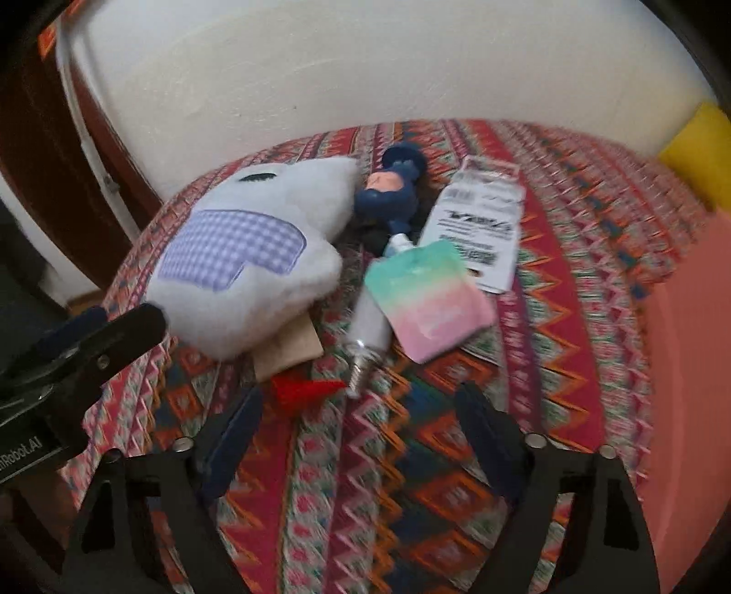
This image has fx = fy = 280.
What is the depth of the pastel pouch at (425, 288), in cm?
18.4
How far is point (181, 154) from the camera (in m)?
0.508
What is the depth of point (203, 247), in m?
0.160
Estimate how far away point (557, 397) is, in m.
0.143
